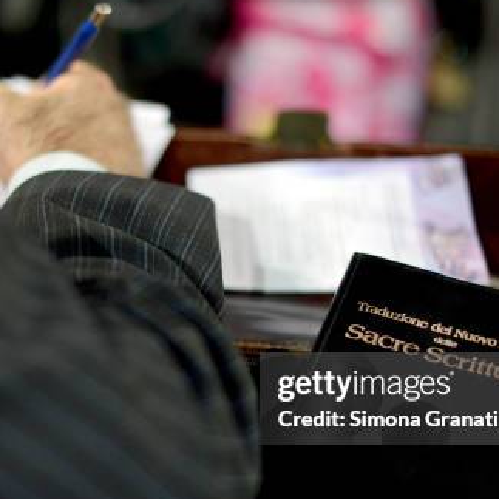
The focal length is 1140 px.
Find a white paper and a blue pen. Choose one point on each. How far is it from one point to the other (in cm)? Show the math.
White paper: at (339, 220), depth ≈ 77.0 cm
Blue pen: at (79, 42), depth ≈ 79.2 cm
Difference across the image ≈ 21.6 cm
Depth difference = 79.2 - 77.0 = 2.2 cm
Distance = √(difference across the image² + depth difference²) = √(21.6² + 2.2²) = 21.7 cm
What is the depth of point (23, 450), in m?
0.519
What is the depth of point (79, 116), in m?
0.761
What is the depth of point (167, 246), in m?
0.640
